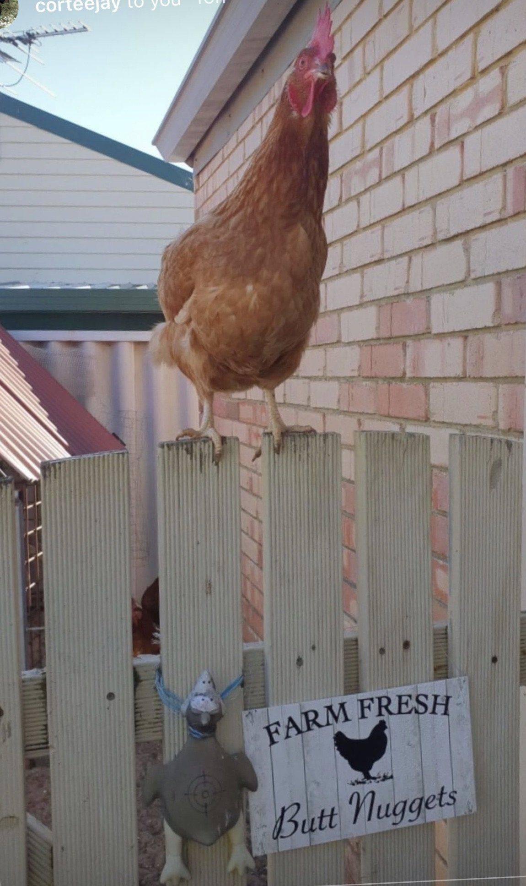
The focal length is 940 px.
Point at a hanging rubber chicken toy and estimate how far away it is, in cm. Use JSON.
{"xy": [203, 788], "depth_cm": 95.6}
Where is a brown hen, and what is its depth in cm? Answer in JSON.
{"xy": [257, 254], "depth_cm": 101.0}
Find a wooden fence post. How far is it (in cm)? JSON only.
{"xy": [393, 609], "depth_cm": 105.4}
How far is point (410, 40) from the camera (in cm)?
157.4
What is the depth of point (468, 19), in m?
1.40
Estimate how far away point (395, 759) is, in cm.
103.4
